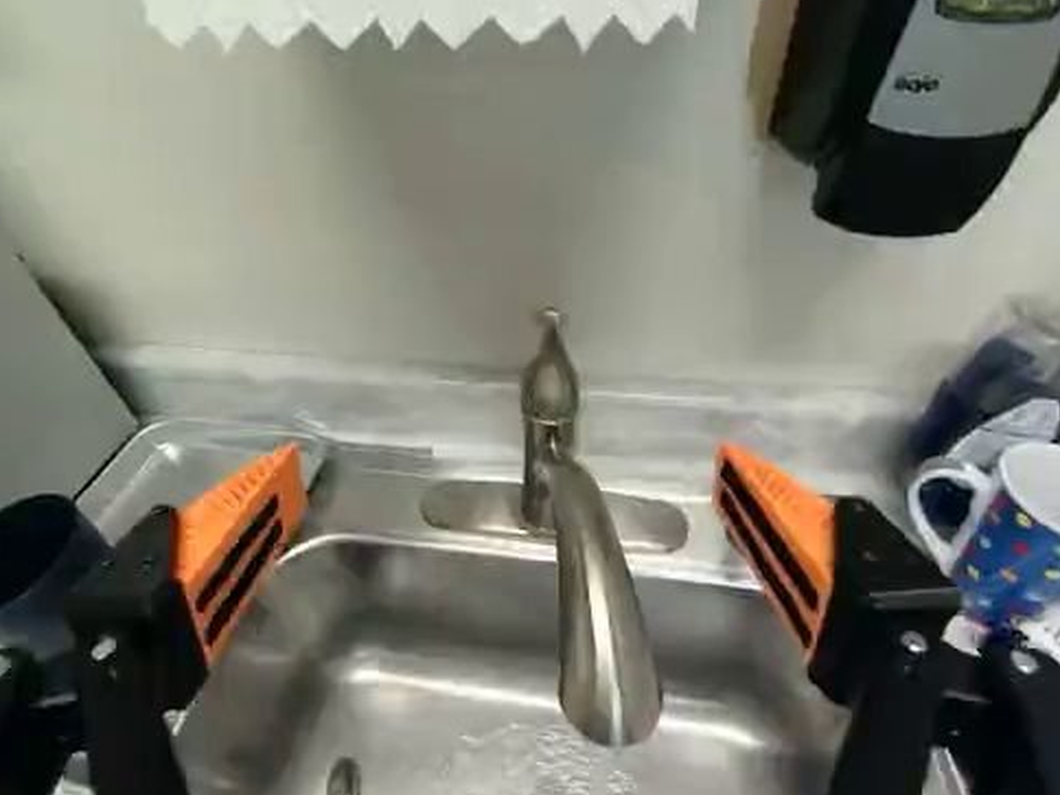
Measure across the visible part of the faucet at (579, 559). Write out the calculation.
Actual size: about 23.7 cm
Endpoints: (535, 358), (621, 745)
Apparent size = sqrt((621 - 535)^2 + (745 - 358)^2) = 396 px
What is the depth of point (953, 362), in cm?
47.4
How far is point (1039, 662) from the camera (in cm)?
9.8
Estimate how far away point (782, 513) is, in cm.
13.9
